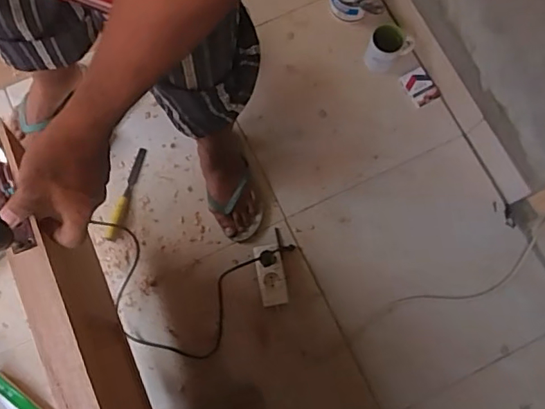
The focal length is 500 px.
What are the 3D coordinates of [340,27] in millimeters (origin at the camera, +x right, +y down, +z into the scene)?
(178, -460, 1303)

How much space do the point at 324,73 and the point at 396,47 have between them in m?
0.186

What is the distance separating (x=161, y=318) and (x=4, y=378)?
0.362 m

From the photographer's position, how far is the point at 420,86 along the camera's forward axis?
4.130ft

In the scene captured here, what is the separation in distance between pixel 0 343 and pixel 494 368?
1.104 metres

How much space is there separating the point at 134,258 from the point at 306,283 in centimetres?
40.3

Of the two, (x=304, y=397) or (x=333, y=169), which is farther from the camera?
(x=333, y=169)

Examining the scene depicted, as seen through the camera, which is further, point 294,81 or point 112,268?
point 294,81

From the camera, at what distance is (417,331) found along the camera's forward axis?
44.31 inches

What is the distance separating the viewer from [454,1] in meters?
1.058

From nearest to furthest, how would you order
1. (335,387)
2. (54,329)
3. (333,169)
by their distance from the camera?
(54,329)
(335,387)
(333,169)

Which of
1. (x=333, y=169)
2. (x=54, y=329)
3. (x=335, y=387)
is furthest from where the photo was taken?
(x=333, y=169)

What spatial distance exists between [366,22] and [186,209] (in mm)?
666

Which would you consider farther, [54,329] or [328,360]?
[328,360]

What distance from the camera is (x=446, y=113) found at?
1.243m

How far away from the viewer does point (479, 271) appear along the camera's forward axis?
1.141 meters

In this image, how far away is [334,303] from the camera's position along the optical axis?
1.135m

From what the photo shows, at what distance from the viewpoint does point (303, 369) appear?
111.4cm

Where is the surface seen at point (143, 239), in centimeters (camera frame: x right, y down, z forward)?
(-30.2, 8.2, 115.7)

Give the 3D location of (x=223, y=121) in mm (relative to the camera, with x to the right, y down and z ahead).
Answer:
(-75, -127, 763)

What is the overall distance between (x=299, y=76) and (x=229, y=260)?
1.675ft

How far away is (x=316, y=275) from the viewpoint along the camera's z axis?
1.151 metres

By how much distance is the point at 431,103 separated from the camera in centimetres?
124.7
